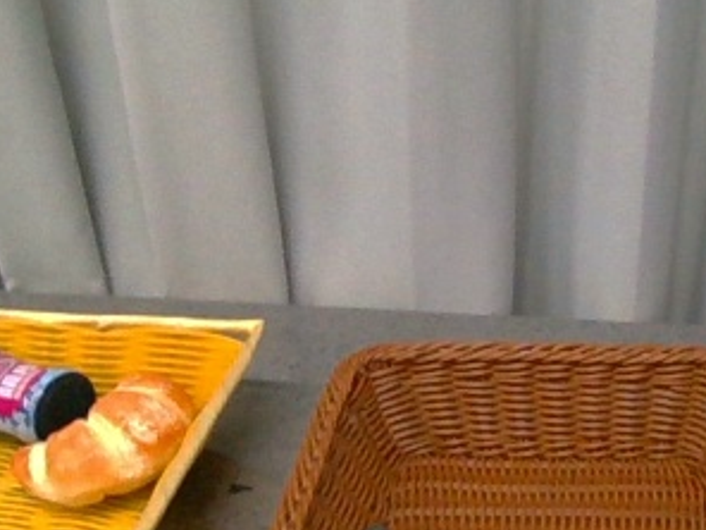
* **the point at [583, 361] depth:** 51.8cm
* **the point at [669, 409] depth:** 51.5cm
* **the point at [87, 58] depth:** 71.1cm
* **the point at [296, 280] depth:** 75.8cm
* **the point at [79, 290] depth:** 79.5cm
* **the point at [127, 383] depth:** 55.7cm
